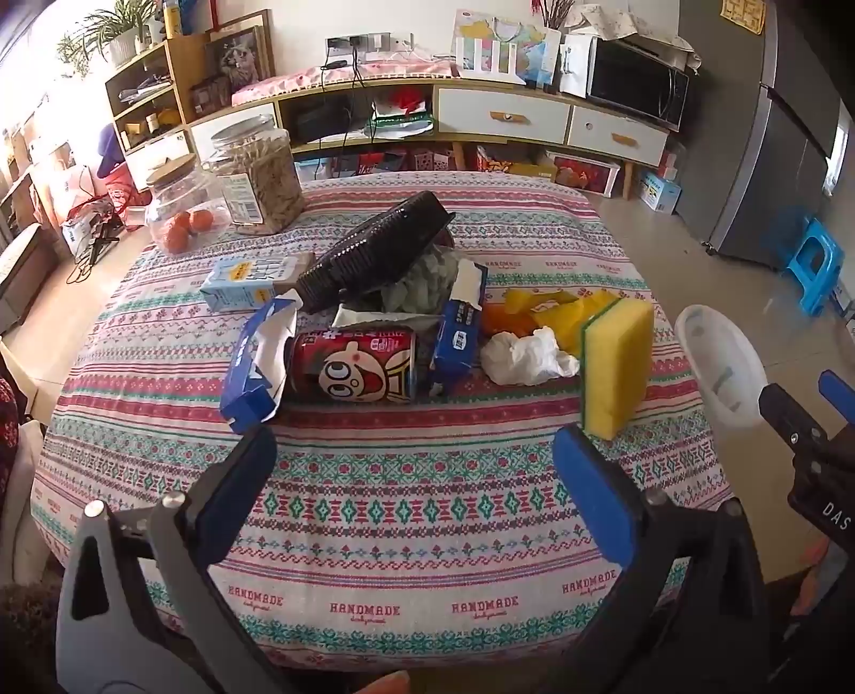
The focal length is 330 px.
From this vantage point, how far off is the black plastic tray? A rough figure will do.
Around 20 cm
Which is nearer in depth, the crumpled white tissue or the yellow sponge?
The yellow sponge
Does the crumpled white tissue fit in 2.5 cm of space side to side?
No
In terms of distance to the camera, which is greater: the small milk box or the red drink can?
The small milk box
How much is the distance from the crumpled white tissue @ (526, 357) to the yellow sponge @ (617, 365)? A rough figure will do.
Around 6 cm
